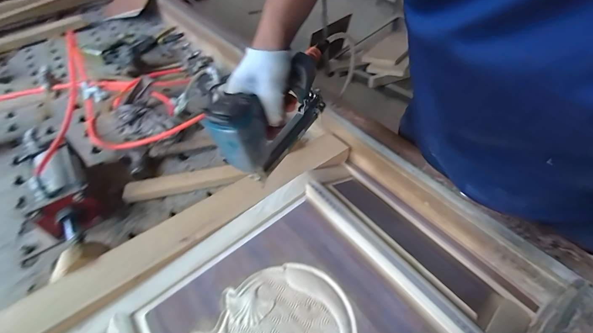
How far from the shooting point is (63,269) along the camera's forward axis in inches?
17.78

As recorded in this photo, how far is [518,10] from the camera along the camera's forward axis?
0.502 ft

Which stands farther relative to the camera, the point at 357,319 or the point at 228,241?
the point at 228,241

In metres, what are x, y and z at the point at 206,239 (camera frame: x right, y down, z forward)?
(-0.156, 0.127, 0.503)

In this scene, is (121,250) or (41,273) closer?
(121,250)

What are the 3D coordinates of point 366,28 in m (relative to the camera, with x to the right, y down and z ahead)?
(0.635, -1.253, 2.610)

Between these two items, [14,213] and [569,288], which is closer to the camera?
[569,288]

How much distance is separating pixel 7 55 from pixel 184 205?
1166mm

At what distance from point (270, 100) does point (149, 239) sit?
330 millimetres

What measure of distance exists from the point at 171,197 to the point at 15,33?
1.310 meters

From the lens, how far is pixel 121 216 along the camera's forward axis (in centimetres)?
62.8

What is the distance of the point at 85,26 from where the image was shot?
1336 millimetres

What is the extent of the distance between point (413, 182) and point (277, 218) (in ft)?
0.898

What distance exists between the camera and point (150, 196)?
64.6 centimetres

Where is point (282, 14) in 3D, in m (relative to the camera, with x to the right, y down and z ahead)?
(-0.019, -0.197, 0.374)

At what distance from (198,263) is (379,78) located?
1.459 meters

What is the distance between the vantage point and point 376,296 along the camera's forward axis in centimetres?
42.2

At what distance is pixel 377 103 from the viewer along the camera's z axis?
74.43 inches

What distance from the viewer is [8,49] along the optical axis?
46.55 inches

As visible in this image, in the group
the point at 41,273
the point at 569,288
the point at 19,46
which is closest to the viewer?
the point at 569,288

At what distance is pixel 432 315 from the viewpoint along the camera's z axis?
1.334 feet

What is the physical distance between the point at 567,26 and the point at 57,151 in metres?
0.791

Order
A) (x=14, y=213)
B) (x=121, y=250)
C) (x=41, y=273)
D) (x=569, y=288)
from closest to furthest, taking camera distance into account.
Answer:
1. (x=569, y=288)
2. (x=121, y=250)
3. (x=41, y=273)
4. (x=14, y=213)
